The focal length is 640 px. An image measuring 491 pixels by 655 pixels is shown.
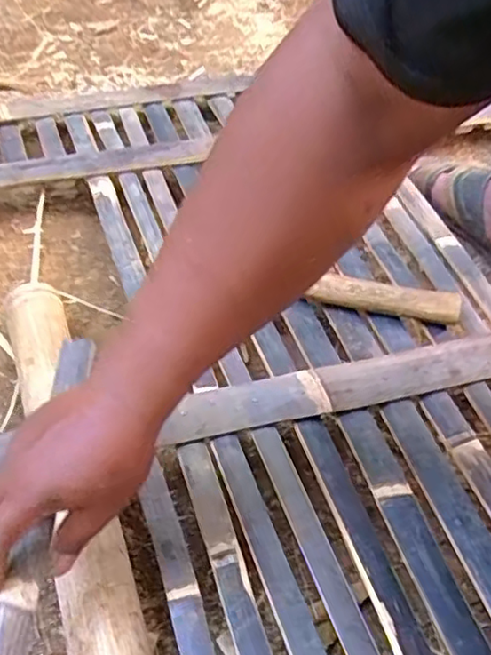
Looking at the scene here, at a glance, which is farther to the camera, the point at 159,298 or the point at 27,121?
the point at 27,121

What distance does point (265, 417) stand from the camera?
1.797ft

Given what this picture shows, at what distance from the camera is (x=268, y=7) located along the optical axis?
4.072 ft

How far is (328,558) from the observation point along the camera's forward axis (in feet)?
1.531

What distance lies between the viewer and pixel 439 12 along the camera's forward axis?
0.279 m

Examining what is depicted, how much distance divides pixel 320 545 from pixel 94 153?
1.887ft

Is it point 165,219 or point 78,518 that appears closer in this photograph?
point 78,518

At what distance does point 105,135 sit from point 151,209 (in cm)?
17.4

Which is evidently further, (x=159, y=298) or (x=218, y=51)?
(x=218, y=51)

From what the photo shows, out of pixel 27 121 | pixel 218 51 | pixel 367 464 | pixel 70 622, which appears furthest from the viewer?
pixel 218 51

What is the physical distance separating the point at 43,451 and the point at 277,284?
6.74 inches

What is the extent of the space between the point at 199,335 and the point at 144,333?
0.032 metres

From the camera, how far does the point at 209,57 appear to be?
1088 millimetres

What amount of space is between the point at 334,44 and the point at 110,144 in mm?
580

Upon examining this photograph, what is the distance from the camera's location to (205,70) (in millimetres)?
1055

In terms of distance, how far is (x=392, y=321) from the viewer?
660 mm

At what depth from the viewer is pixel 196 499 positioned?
49.1 cm

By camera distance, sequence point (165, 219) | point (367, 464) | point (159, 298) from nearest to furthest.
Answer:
1. point (159, 298)
2. point (367, 464)
3. point (165, 219)

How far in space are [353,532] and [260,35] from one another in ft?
2.977

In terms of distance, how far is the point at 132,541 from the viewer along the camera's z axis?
0.534m

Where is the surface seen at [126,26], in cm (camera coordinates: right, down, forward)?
(-19.7, -47.5, 113.2)

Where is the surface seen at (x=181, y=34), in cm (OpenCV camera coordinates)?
(-10.7, -45.7, 112.2)

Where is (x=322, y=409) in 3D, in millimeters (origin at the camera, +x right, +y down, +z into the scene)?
(66, 75, 560)
